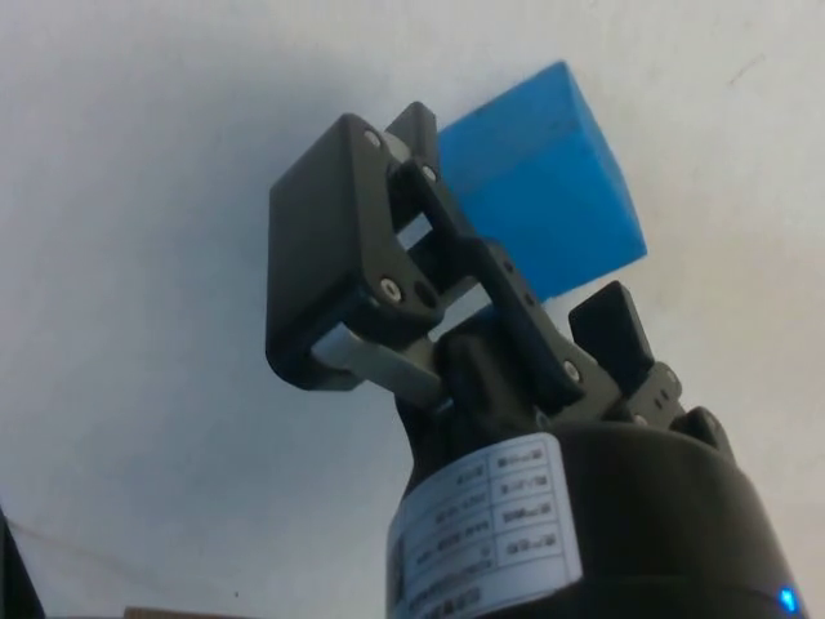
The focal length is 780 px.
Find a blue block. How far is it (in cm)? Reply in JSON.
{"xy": [531, 170], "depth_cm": 22.5}
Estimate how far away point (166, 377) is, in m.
0.359
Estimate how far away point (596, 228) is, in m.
0.235
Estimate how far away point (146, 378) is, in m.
0.360
